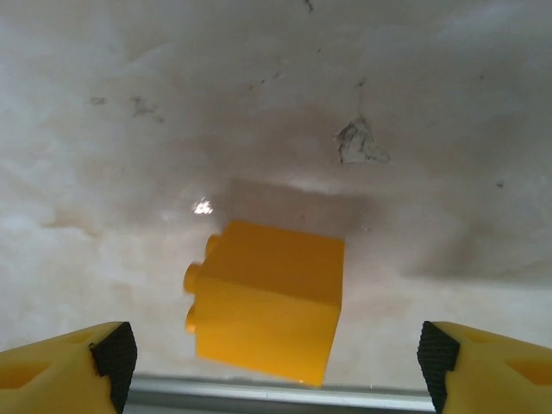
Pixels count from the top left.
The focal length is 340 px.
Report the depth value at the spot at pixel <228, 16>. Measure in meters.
0.087m

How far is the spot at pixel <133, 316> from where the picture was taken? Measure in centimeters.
14.8cm

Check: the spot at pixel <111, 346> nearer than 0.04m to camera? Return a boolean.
false

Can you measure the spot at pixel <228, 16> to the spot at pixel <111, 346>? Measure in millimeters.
87mm

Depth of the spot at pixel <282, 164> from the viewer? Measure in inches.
4.0in

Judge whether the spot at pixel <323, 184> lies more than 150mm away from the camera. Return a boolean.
false

